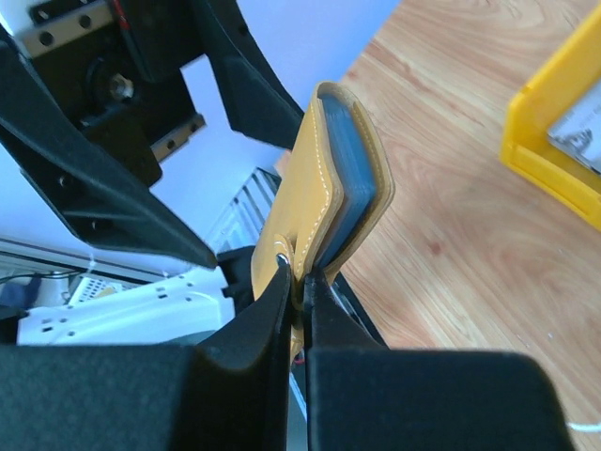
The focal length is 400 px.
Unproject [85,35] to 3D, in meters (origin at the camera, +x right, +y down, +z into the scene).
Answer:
(-0.100, -0.089, 0.191)

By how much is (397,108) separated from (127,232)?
1.444 feet

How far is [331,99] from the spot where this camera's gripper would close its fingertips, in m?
0.067

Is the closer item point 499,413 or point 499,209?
point 499,413

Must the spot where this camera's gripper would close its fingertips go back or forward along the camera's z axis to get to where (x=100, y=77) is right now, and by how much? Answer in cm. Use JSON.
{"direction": "forward", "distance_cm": 5.3}

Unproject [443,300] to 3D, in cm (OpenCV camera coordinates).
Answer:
(15.3, 7.9, 42.3)

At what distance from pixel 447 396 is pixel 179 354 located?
2.2cm

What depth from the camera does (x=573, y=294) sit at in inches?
13.37

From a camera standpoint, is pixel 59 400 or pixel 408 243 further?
pixel 408 243

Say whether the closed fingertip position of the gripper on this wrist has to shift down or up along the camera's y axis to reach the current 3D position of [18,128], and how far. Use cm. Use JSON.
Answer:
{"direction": "up", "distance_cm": 5.6}

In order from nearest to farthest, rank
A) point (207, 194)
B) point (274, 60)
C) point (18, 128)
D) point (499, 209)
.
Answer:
point (18, 128) → point (499, 209) → point (274, 60) → point (207, 194)

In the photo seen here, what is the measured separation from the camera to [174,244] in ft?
0.623

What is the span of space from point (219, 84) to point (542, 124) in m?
0.306

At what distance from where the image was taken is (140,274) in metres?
0.779

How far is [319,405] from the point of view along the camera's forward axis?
31mm

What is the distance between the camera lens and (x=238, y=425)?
0.180 feet

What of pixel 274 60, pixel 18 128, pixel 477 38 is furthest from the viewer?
pixel 274 60

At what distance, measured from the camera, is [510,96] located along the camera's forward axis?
437mm

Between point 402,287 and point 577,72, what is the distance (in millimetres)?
272

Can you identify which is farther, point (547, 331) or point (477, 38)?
point (477, 38)

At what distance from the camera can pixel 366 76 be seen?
0.617m

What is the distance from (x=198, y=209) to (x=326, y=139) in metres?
0.659

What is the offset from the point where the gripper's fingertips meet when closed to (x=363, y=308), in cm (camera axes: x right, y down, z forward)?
(8.0, 8.7, 36.3)

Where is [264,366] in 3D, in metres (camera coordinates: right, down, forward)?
(-0.005, 0.021, 0.061)

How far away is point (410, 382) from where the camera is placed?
0.104 ft

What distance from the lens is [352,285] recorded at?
0.518m

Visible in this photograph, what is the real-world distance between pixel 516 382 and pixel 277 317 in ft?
0.226
